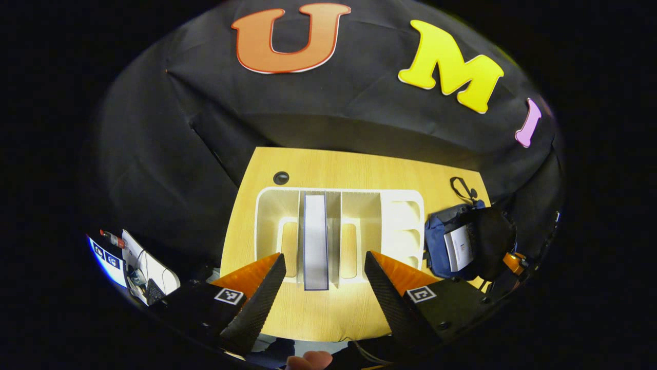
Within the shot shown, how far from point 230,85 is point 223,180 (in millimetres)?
582

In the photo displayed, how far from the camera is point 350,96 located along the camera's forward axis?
36.0 centimetres

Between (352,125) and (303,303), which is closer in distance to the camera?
(303,303)

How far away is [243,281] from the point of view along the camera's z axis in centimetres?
8.5

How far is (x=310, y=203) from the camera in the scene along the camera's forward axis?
0.791ft

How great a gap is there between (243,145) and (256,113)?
0.22m

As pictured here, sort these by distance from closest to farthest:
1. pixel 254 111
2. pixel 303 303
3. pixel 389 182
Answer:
pixel 303 303
pixel 254 111
pixel 389 182

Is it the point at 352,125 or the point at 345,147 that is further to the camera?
the point at 345,147

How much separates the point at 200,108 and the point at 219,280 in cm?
56.1

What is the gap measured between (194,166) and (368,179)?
0.69m

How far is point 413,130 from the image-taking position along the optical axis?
0.45 metres

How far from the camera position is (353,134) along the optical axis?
1.675 ft

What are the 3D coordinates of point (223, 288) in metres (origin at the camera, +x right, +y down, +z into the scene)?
(-0.062, 0.068, 0.065)

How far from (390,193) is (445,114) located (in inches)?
14.18

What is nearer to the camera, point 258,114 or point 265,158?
point 258,114

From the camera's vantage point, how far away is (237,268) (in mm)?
372

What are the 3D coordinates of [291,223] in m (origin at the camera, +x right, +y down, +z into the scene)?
(-0.103, 0.117, 0.456)

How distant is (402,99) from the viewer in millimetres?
349

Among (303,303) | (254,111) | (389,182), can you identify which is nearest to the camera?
(303,303)

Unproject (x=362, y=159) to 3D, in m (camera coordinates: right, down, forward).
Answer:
(0.134, -0.123, 0.611)

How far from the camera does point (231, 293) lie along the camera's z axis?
6.1 cm

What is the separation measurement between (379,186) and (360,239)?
0.22 m

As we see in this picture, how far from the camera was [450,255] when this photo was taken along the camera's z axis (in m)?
0.38
